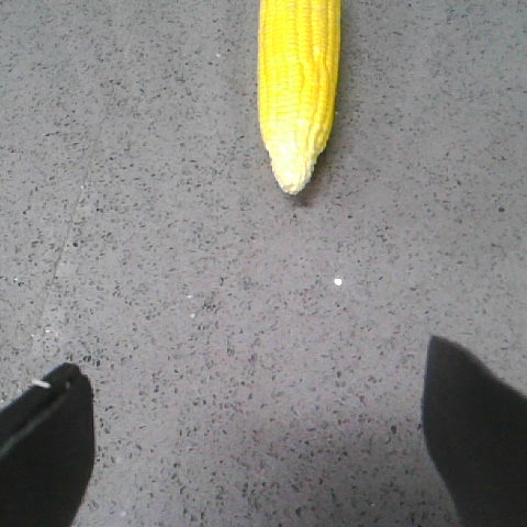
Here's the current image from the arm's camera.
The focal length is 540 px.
Looking at this frame, how far are the fingertips from the corn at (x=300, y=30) (cm)? Number only.
Answer:
25.2
